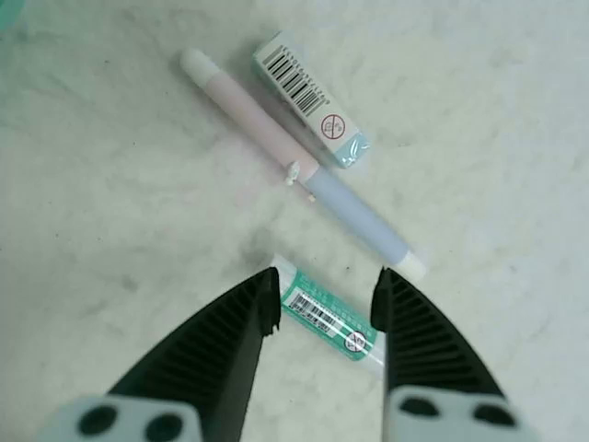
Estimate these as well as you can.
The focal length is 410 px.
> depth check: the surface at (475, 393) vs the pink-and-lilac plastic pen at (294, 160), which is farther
Probably the pink-and-lilac plastic pen at (294, 160).
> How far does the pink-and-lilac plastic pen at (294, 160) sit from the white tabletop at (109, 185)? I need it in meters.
Straight line: 0.079 metres.
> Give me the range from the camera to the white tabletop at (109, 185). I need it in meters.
Depth: 0.176 metres.
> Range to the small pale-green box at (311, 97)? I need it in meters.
0.169 metres or so.
